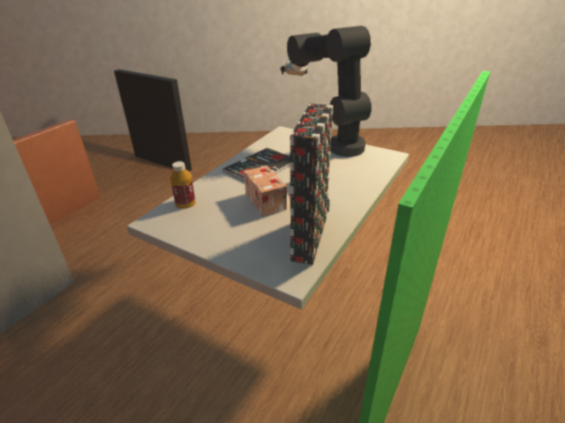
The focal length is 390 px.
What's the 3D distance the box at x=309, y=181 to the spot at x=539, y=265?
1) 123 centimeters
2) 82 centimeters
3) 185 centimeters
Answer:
3) 185 centimeters
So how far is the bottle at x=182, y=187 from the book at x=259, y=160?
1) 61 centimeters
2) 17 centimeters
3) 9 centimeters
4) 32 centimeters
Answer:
4) 32 centimeters
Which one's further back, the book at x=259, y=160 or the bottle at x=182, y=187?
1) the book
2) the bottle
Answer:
1) the book
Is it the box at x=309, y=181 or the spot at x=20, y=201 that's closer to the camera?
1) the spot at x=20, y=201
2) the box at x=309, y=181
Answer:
2) the box at x=309, y=181
